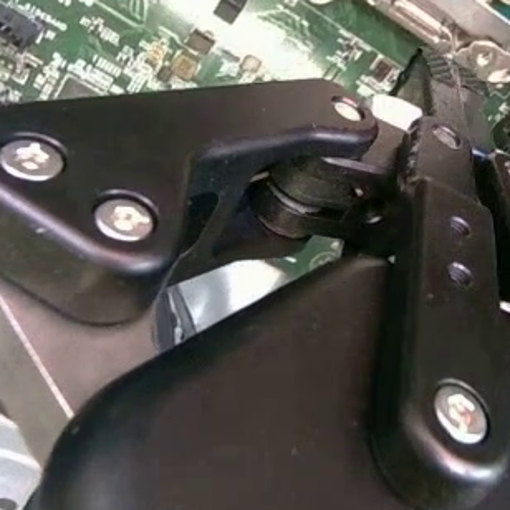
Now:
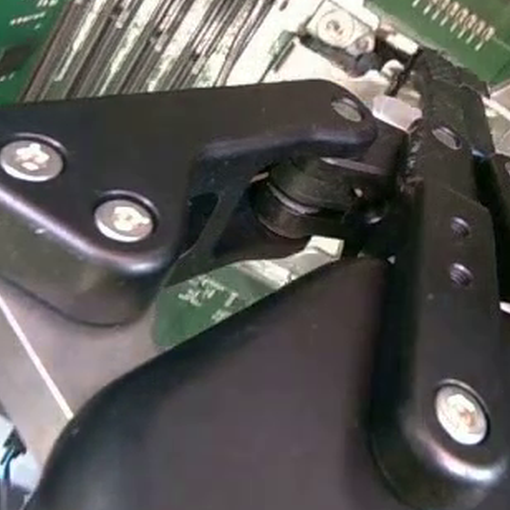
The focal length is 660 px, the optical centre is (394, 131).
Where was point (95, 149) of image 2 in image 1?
on the gripper
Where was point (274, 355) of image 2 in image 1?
on the gripper
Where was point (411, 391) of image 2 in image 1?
on the gripper
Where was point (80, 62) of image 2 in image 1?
out of view
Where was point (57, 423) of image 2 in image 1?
on the gripper
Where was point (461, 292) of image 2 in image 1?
on the gripper
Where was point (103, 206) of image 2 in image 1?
on the gripper
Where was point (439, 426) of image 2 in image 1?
on the gripper
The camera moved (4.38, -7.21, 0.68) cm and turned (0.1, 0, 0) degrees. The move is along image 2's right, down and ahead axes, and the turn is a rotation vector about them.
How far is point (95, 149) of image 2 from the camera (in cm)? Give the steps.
In image 1: it moves with the camera, so can't triangulate
Estimated depth ≈ 7.5 cm
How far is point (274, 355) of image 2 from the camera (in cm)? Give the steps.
In image 1: it moves with the camera, so can't triangulate
Estimated depth ≈ 6.6 cm
